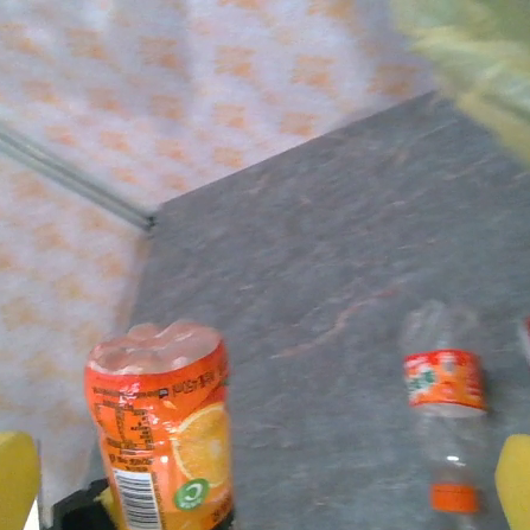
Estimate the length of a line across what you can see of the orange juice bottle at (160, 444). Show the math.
Actual size ≈ 5.7 cm
Edges: (101, 449), (228, 440)
Size in pixels = √((228 − 101)² + (449 − 440)²) = 127 px
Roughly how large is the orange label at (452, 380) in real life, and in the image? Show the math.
Actual size ≈ 5.4 cm
Edges: (406, 380), (480, 380)
Size in pixels = 480 − 406 = 74 px
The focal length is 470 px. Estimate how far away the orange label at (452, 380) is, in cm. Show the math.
Distance = focal length × actual size ÷ size in pixels = 470 × 5.4 ÷ 74 = 34.3 cm
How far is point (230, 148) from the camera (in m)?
0.712
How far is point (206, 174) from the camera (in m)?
0.789
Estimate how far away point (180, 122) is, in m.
0.677
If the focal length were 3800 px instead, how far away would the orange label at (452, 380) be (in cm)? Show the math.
Distance = focal length × actual size ÷ size in pixels = 3800 × 5.4 ÷ 74 = 277.3 cm
